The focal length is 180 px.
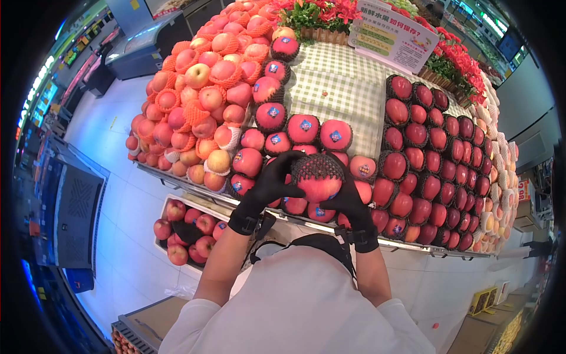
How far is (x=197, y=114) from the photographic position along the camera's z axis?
0.481 metres

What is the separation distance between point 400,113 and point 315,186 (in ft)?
1.475

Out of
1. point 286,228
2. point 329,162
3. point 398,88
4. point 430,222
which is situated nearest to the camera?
point 329,162

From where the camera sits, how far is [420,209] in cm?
53.9

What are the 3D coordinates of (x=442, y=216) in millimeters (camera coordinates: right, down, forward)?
(590, 120, 520)

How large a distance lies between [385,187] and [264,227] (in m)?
0.410

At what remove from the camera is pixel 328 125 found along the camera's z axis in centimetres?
52.7

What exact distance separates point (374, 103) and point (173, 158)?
2.686 ft

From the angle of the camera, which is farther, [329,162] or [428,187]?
[428,187]

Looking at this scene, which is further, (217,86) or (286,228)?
(286,228)

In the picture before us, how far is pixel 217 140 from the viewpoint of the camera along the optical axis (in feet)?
1.870

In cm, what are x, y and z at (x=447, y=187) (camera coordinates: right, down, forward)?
(62.7, 1.0, 52.9)

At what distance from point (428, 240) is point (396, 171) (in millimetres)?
344

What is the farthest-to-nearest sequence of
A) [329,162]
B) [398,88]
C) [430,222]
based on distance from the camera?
[430,222], [398,88], [329,162]

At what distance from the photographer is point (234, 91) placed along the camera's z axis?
526 mm

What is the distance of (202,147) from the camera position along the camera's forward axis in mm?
598

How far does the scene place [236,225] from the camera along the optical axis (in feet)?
1.270

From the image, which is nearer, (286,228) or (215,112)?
(215,112)

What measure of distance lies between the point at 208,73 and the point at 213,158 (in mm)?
296

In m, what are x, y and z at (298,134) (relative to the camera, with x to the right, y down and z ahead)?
(0.025, -0.154, 0.538)

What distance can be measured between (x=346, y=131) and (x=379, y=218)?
0.316 metres

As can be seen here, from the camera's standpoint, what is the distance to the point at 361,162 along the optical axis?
54.4 cm

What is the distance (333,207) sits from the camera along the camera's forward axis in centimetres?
37.5
